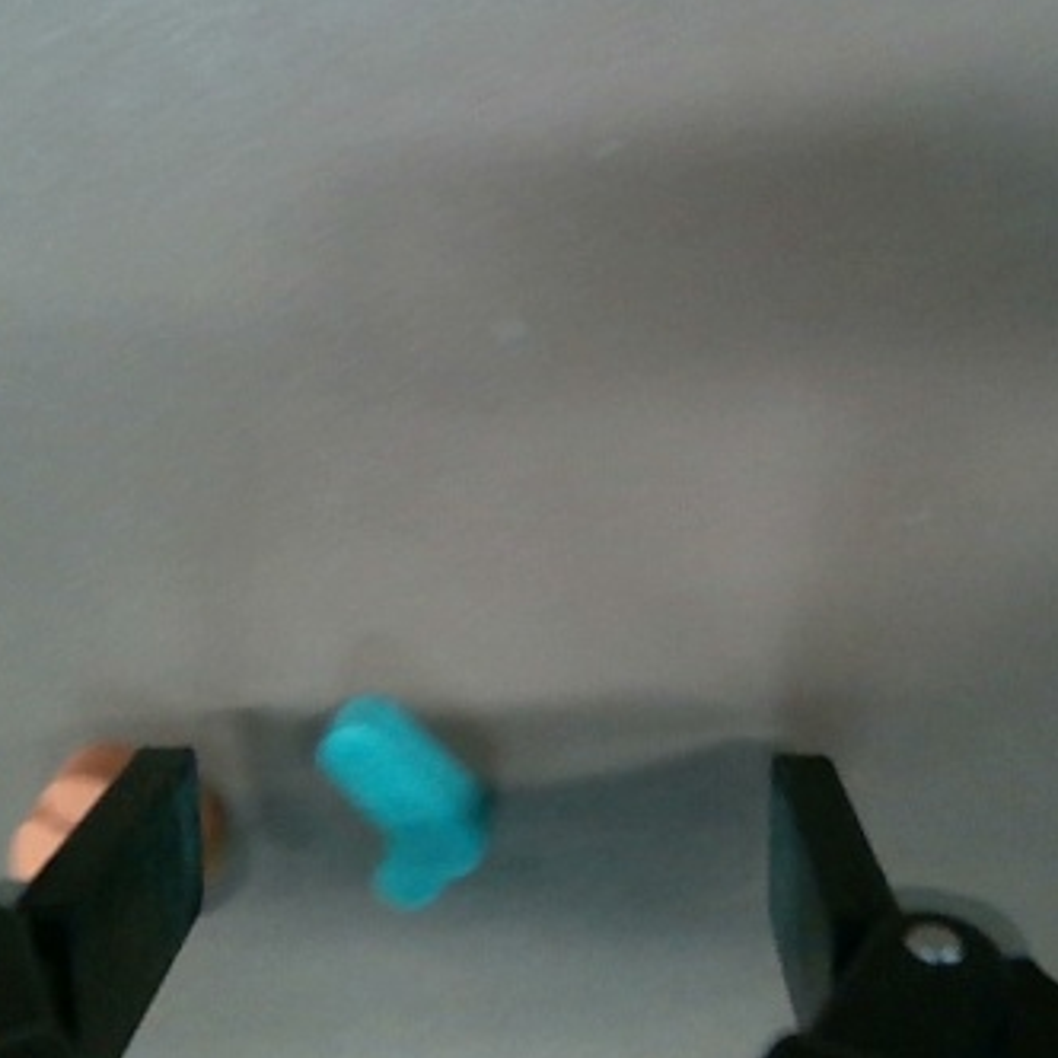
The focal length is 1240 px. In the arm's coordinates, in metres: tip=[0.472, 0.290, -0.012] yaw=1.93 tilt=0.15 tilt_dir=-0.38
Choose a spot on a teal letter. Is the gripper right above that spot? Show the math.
Teal letter: at (406, 801)
Where the gripper would land: (493, 804)
Offset right in the image ~ -0.009 m
Offset up in the image ~ 0.008 m
Image right, in the arm's axes = (cos(yaw), sin(yaw)) = (cos(1.93), sin(1.93)) = (-0.352, 0.936)
Image up, in the arm's axes = (-sin(yaw), cos(yaw)) = (-0.936, -0.352)
Move = offset right * image right + offset up * image up = -0.009 * (-0.352, 0.936) + 0.008 * (-0.936, -0.352) = (-0.004, -0.011) m
Goal = tip + move = (0.472, 0.290) + (-0.004, -0.011) = (0.468, 0.279) m
Length of the move = sqrt((-0.004)**2 + (-0.011)**2) = 0.012 m
Lined up (within 0.02 m)? 0.012 < 0.02, so yes
